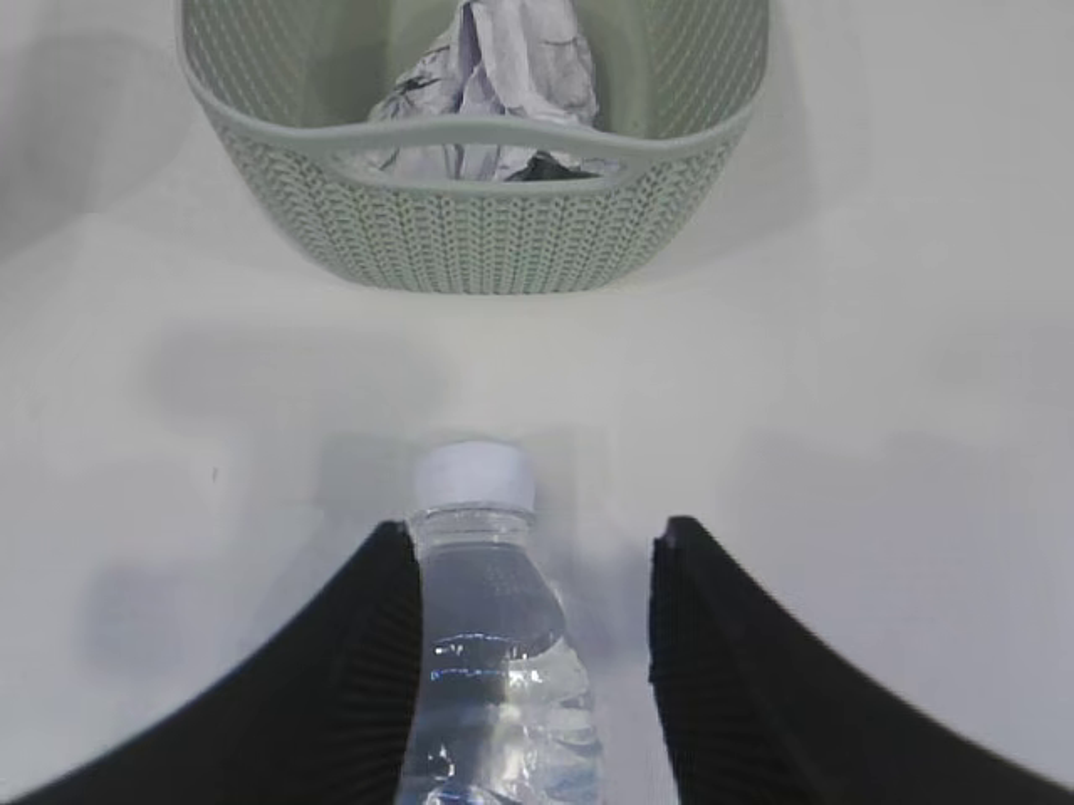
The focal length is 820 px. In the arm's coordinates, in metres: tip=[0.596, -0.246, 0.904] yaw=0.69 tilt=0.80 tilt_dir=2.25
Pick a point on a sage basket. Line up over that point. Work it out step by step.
Sage basket: pixel (479, 235)
Where the gripper would land: (521, 600)
Gap right in the image ≈ -0.012 m
Gap up in the image ≈ 0.095 m
Image right, in the arm's axes = (cos(yaw), sin(yaw)) = (cos(0.69), sin(0.69)) = (0.771, 0.637)
Image up, in the arm's axes = (-sin(yaw), cos(yaw)) = (-0.637, 0.771)
Move = gap right × image right + gap up × image up = -0.012 × (0.771, 0.637) + 0.095 × (-0.637, 0.771) = (-0.070, 0.066) m
Goal = tip + move = (0.596, -0.246) + (-0.070, 0.066) = (0.526, -0.180) m
Distance to move = √((-0.070)² + 0.066²) = 0.096 m
Lined up to begin with (within 0.02 m)? 0.096 ≥ 0.02, so no
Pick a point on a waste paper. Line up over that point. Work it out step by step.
Waste paper: pixel (505, 69)
Where the gripper would land: (521, 600)
Gap right in the image ≈ -0.005 m
Gap up in the image ≈ 0.154 m
Image right, in the arm's axes = (cos(yaw), sin(yaw)) = (cos(0.69), sin(0.69)) = (0.771, 0.637)
Image up, in the arm's axes = (-sin(yaw), cos(yaw)) = (-0.637, 0.771)
Move = gap right × image right + gap up × image up = -0.005 × (0.771, 0.637) + 0.154 × (-0.637, 0.771) = (-0.102, 0.116) m
Goal = tip + move = (0.596, -0.246) + (-0.102, 0.116) = (0.494, -0.130) m
Distance to move = √((-0.102)² + 0.116²) = 0.154 m
Lined up to begin with (within 0.02 m)? 0.154 ≥ 0.02, so no
